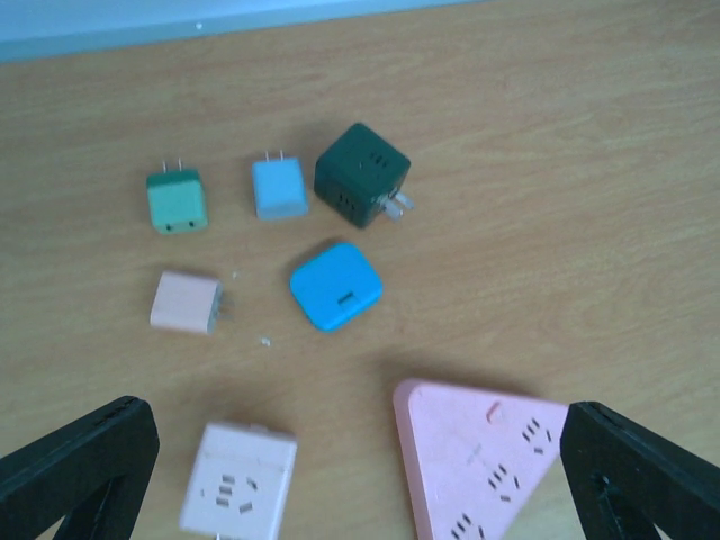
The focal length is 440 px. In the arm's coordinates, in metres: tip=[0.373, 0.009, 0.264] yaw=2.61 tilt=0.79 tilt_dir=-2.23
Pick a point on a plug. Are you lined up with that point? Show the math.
Plug: pixel (241, 477)
Where the gripper would land if it went straight down: (318, 419)
Offset right in the picture ≈ -0.047 m
Offset up in the picture ≈ -0.034 m
Picture right, in the arm's axes = (cos(yaw), sin(yaw)) = (cos(2.61), sin(2.61)) = (-0.862, 0.507)
Picture up, in the arm's axes = (-sin(yaw), cos(yaw)) = (-0.507, -0.862)
Move = offset right × picture right + offset up × picture up = -0.047 × (-0.862, 0.507) + (-0.034) × (-0.507, -0.862) = (0.058, 0.005) m
Target = tip + move = (0.373, 0.009) + (0.058, 0.005) = (0.431, 0.014) m
Length of the move = √(0.058² + 0.005²) = 0.058 m
Lined up (within 0.02 m)? 0.058 ≥ 0.02, so no
